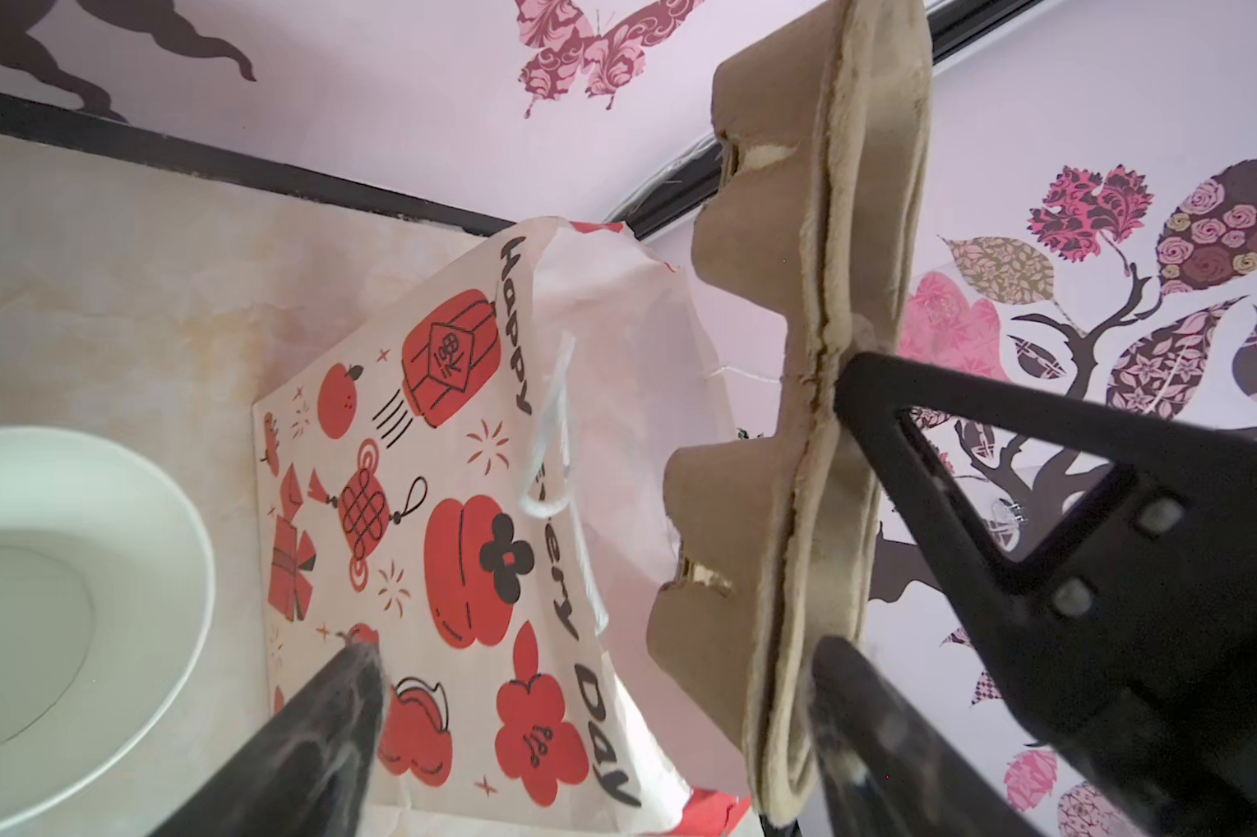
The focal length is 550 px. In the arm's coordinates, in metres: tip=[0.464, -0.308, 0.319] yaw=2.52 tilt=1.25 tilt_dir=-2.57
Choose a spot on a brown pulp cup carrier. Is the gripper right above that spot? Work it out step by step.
Brown pulp cup carrier: at (804, 235)
Going straight down, the gripper lands at: (94, 749)
Error right in the picture ≈ 0.018 m
Error up in the picture ≈ 0.080 m
Picture right, in the arm's axes = (cos(yaw), sin(yaw)) = (cos(2.52), sin(2.52)) = (-0.813, 0.582)
Picture up, in the arm's axes = (-sin(yaw), cos(yaw)) = (-0.582, -0.813)
Move = error right × picture right + error up × picture up = 0.018 × (-0.813, 0.582) + 0.080 × (-0.582, -0.813) = (-0.061, -0.055) m
Goal = tip + move = (0.464, -0.308) + (-0.061, -0.055) = (0.403, -0.363) m
Distance to move = √((-0.061)² + (-0.055)²) = 0.082 m
Lined up (within 0.02 m)? 0.082 ≥ 0.02, so no
